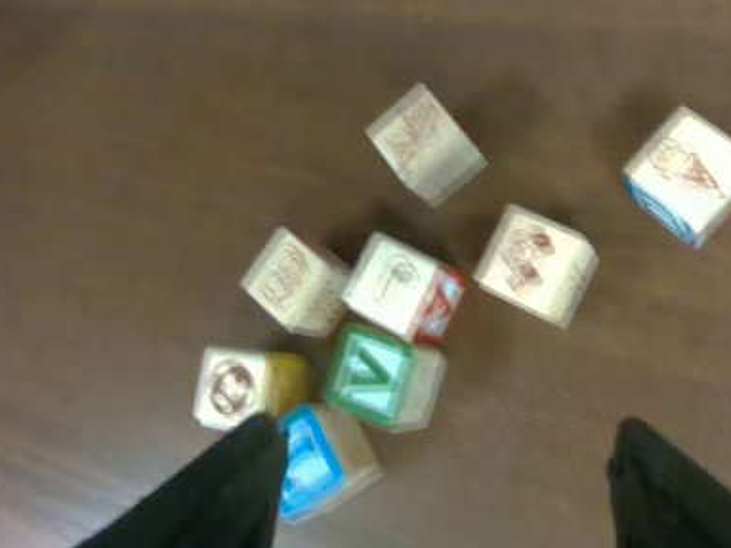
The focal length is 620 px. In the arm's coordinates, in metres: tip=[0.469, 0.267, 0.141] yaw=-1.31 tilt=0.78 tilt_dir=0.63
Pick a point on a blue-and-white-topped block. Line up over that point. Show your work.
Blue-and-white-topped block: at (691, 170)
Where the gripper would land: (577, 419)
Gap right in the image: about 0.046 m
Gap up in the image: about 0.081 m
Image right, in the arm's axes = (cos(yaw), sin(yaw)) = (cos(-1.31), sin(-1.31)) = (0.258, -0.966)
Image up, in the arm's axes = (-sin(yaw), cos(yaw)) = (0.966, 0.258)
Move = gap right * image right + gap up * image up = 0.046 * (0.258, -0.966) + 0.081 * (0.966, 0.258) = (0.090, -0.024) m
New position = tip + move = (0.469, 0.267) + (0.090, -0.024) = (0.559, 0.243) m
Length of the move = sqrt(0.090^2 + (-0.024)^2) = 0.093 m
Already lined up (within 0.02 m)? 0.093 >= 0.02, so no
